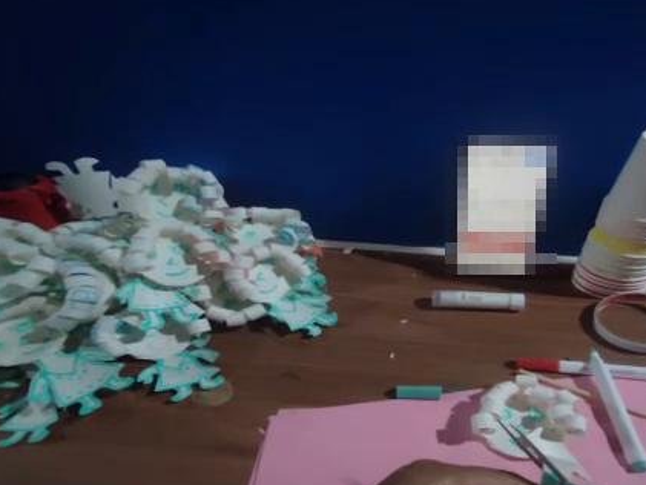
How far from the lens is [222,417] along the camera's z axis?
1.117 ft

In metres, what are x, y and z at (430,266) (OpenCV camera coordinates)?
(0.108, 0.030, 0.487)

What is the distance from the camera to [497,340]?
0.380 m

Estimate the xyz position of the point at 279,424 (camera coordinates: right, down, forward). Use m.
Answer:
(-0.030, 0.161, 0.324)

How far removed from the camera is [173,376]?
14.89 inches

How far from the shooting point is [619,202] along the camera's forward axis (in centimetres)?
36.0

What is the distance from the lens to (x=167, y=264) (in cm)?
41.0

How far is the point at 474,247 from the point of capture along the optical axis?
46.4 centimetres

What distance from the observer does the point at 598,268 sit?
0.398 m

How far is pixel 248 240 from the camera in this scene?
1.572 feet

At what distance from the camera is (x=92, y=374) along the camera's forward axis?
0.369m
